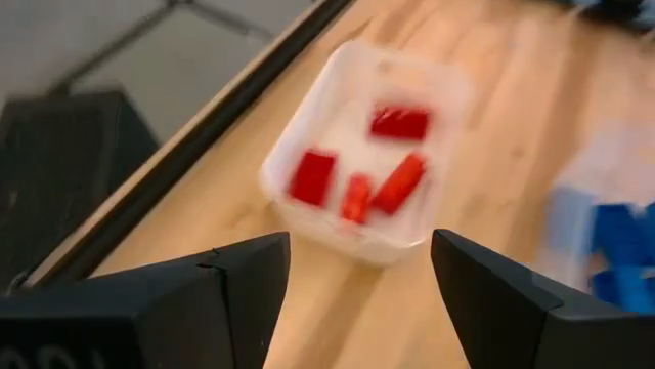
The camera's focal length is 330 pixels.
The distance between the lens and the white tray near (287, 154) is 0.313 meters.
Of the surface at (483, 151) and the surface at (453, 238), the one farther from the camera is the surface at (483, 151).
The depth of the surface at (627, 140) is 0.407 meters.
